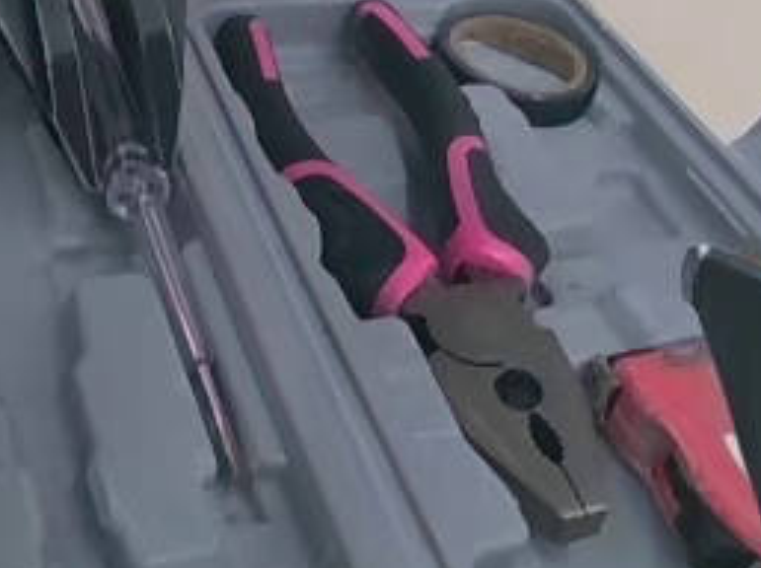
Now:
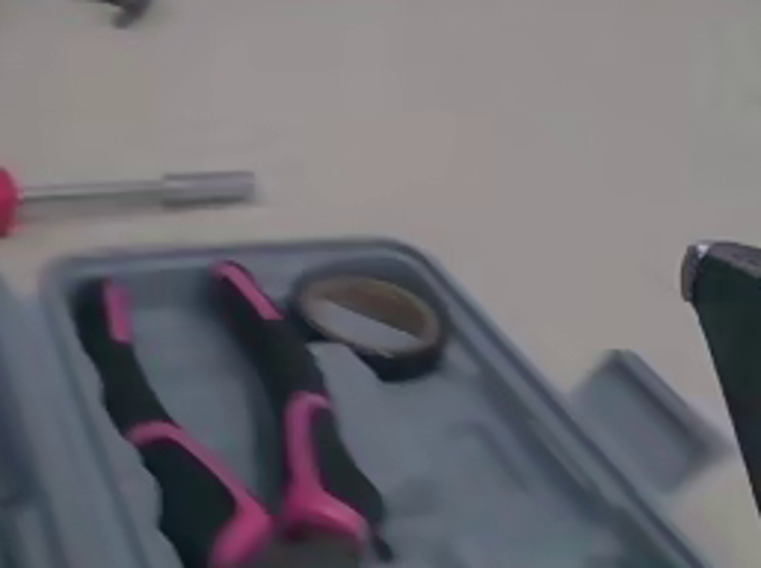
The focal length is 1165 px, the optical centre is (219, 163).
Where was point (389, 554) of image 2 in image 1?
[549, 297]
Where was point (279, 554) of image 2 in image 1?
[448, 295]
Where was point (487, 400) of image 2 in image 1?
[639, 148]
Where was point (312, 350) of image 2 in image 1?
[465, 92]
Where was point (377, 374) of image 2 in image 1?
[528, 117]
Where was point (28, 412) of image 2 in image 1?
[186, 148]
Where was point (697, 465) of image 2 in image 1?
out of view
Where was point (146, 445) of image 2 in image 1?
[303, 183]
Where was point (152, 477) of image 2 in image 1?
[311, 215]
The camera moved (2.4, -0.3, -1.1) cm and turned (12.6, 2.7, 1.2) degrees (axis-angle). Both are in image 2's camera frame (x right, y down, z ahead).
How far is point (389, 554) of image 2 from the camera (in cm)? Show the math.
Same point in image 1: (549, 297)
Lens distortion: small
With the camera's turn undone = (549, 297) rotated by (-12.6, -2.7, -1.2) degrees = (511, 558)
Shift in x = 511 - 389 = 122 px
Pixels from centre = 511 - 219 = 292 px
Depth = (focal length * move right - pixels from centre * move ahead) / shift = (1165 * 2.4 - 292 * (-1.1)) / 122 = (2796 - (-321.2)) / 122 = 3117.2 / 122 = 25.6 cm
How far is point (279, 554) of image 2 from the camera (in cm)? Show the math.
Same point in image 1: (448, 295)
Lens distortion: small
With the camera's turn undone = (448, 295) rotated by (-12.6, -2.7, -1.2) degrees = (407, 559)
Shift in x = 407 - 279 = 128 px
Pixels from centre = 407 - 219 = 188 px
Depth = (focal length * move right - pixels from centre * move ahead) / shift = (1165 * 2.4 - 188 * (-1.1)) / 128 = (2796 - (-206.8)) / 128 = 3002.8 / 128 = 23.5 cm
